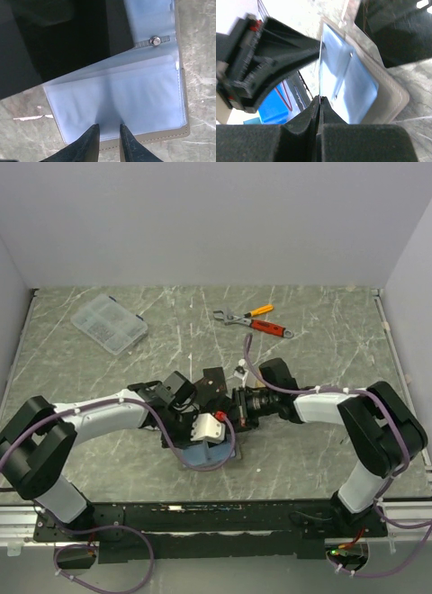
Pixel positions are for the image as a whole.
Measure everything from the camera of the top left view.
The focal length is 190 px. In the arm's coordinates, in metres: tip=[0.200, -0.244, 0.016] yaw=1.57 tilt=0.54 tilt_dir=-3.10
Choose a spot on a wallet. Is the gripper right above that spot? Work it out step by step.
Wallet: at (152, 100)
Going straight down, the gripper lands at: (109, 127)
Gap right in the picture ~ 0.032 m
Gap up in the picture ~ 0.022 m
Picture right, in the arm's axes = (cos(yaw), sin(yaw)) = (cos(1.57), sin(1.57)) = (0.001, 1.000)
Picture up, in the arm's axes = (-sin(yaw), cos(yaw)) = (-1.000, 0.001)
Move = gap right * picture right + gap up * picture up = 0.032 * (0.001, 1.000) + 0.022 * (-1.000, 0.001) = (-0.022, 0.032) m
Goal = tip + move = (0.200, -0.244) + (-0.022, 0.032) = (0.178, -0.212) m
Length of the move = sqrt((-0.022)**2 + 0.032**2) = 0.039 m
Lined up (within 0.02 m)? 0.039 >= 0.02, so no
